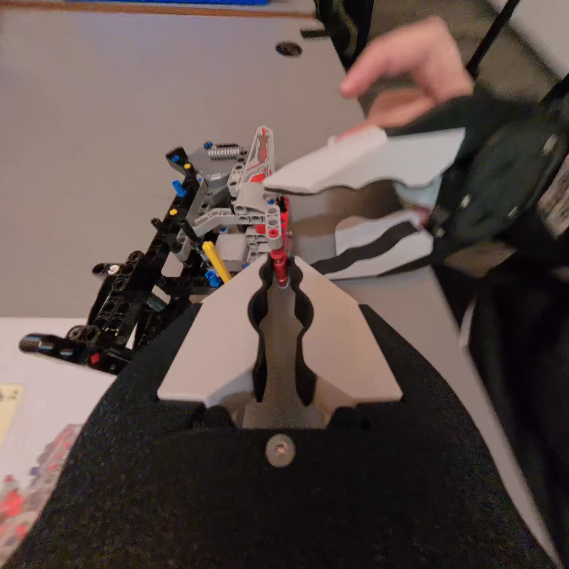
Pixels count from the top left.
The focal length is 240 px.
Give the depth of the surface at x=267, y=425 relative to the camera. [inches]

6.1 inches

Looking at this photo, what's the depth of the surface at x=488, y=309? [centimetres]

24.9 centimetres

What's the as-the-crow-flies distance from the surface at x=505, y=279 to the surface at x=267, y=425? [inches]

11.0 inches

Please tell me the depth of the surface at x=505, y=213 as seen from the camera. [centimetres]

15.5 centimetres

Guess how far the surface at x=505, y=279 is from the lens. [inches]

10.1 inches

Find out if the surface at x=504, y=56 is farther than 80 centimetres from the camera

Yes

